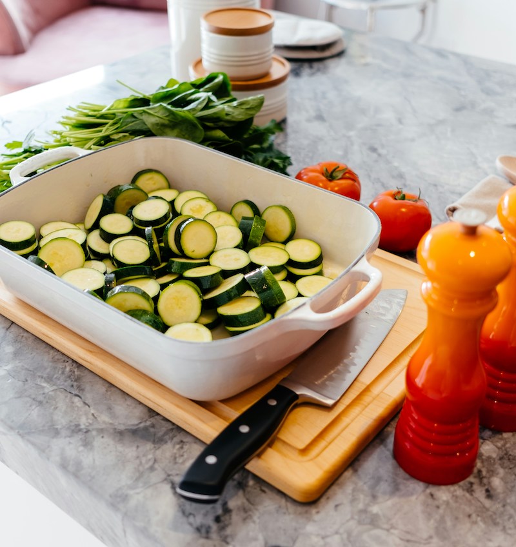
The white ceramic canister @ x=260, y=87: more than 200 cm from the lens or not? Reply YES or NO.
NO.
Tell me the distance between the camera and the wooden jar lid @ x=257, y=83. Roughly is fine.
Approximately 119 cm.
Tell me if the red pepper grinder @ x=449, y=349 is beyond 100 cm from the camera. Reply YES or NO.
NO.
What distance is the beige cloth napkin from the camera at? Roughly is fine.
Approximately 105 cm.
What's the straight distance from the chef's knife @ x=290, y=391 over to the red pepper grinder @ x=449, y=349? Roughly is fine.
Approximately 14 cm.
